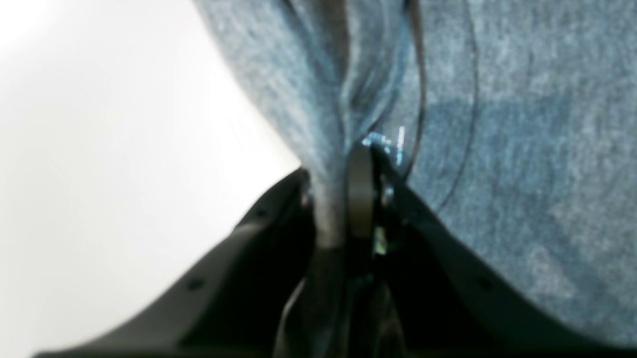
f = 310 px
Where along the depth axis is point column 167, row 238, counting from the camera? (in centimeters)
16.8
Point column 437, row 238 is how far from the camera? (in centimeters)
7.2
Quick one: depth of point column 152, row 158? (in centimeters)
15.4
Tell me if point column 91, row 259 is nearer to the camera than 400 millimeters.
yes
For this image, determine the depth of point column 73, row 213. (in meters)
0.179
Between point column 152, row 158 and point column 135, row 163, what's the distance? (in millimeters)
10
